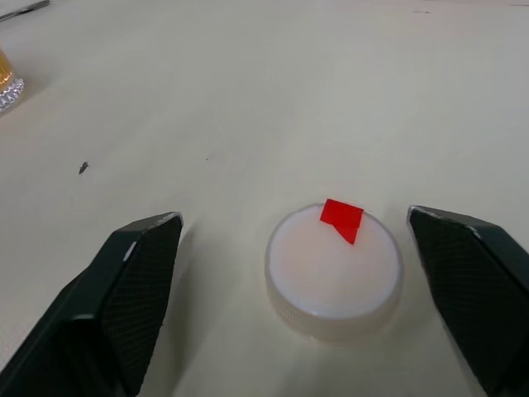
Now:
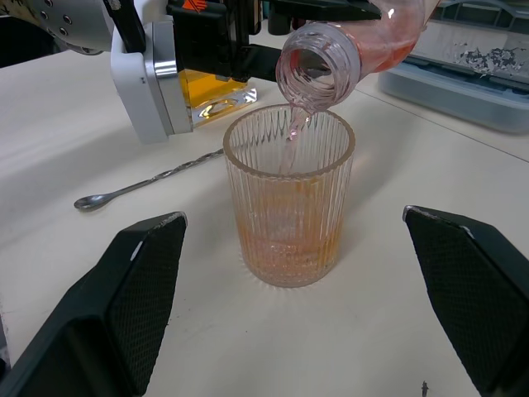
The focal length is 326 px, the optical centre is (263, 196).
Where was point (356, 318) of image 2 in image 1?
[32, 142]
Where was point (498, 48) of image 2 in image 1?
out of view
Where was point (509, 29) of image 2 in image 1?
out of view
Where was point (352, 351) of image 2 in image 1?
[13, 170]
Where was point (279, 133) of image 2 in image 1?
out of view
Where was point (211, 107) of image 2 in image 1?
out of view
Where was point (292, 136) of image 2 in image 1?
out of view
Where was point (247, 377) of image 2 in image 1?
out of view
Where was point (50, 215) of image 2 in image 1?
out of view
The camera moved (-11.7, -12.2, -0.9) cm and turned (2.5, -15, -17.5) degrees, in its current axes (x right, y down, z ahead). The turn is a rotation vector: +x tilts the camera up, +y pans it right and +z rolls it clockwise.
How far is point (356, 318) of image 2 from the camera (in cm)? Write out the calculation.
Same point in image 1: (32, 142)
Lens distortion: small
With the camera's turn undone = (32, 142) rotated by (-2.5, 15, 17.5) degrees = (163, 116)
Disparity in y = 116 - 318 = -202 px
Pixels from centre = 116 - 196 = -80 px
Depth = (focal length * move down - pixels from centre * move ahead) / disparity = (326 * (-12.2) - (-80) * (-0.9)) / (-202) = (-3977.2 - 72) / (-202) = -4049.2 / (-202) = 20.0 cm
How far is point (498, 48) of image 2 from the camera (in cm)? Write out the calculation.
Same point in image 1: out of view, so can't triangulate
Estimated depth ~ 29.9 cm
